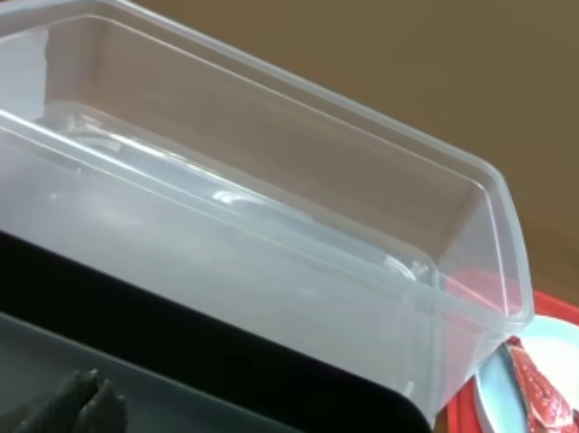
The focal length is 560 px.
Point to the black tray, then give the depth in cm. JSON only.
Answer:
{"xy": [185, 426], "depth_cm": 27.5}

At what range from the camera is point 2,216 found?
289 millimetres

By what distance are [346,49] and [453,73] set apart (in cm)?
11.4

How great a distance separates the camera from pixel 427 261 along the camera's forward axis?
0.434 metres

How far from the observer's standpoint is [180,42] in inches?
15.87

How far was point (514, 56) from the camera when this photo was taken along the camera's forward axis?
0.537 metres

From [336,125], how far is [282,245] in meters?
0.181

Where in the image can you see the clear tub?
(185, 219)

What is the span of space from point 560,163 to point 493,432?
0.378 m

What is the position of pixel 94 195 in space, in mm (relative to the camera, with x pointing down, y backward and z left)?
(-9, -265, 84)

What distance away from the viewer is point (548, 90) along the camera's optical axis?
54.6 centimetres

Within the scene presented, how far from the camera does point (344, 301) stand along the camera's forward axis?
0.858 feet

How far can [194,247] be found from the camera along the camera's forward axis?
0.269 m

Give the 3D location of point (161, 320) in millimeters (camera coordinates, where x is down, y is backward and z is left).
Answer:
(49, -282, 59)

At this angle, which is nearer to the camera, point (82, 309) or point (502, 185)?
point (82, 309)

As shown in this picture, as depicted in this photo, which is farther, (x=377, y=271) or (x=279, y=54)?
(x=279, y=54)

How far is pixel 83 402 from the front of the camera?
9.2 cm

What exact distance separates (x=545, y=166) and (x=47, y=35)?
0.485 m

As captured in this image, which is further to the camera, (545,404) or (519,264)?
(545,404)
